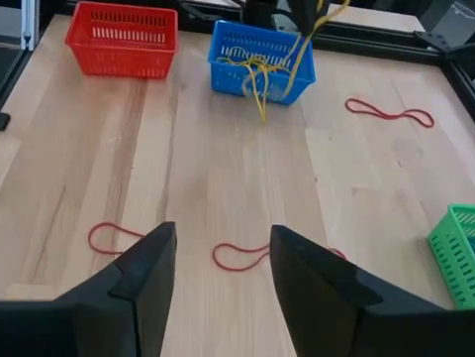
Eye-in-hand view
hand lateral shift for the green basket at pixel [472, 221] ... 303 mm right
the green basket forward distance from tips along the tool axis ... 228 mm
